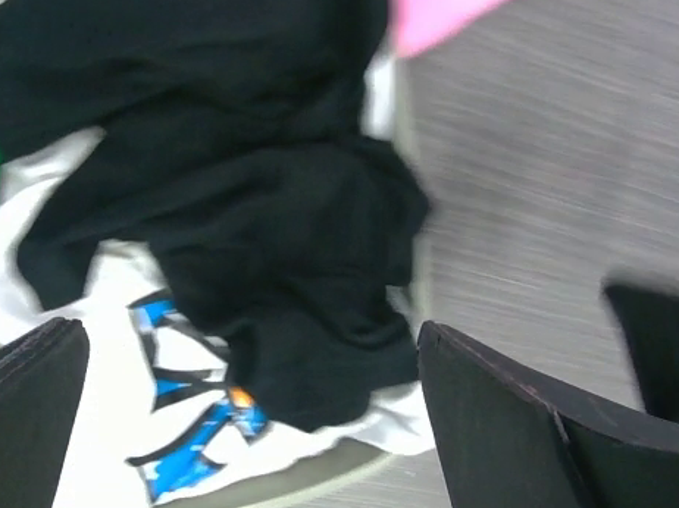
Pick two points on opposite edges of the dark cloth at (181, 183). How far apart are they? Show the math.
True size ≈ 21.9 cm
Endpoints: (31, 285), (371, 56)
Size in the image = √((371 − 31)² + (285 − 56)²) = 410 px
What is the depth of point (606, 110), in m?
0.431
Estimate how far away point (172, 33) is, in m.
0.266
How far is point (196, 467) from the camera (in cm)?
32.8
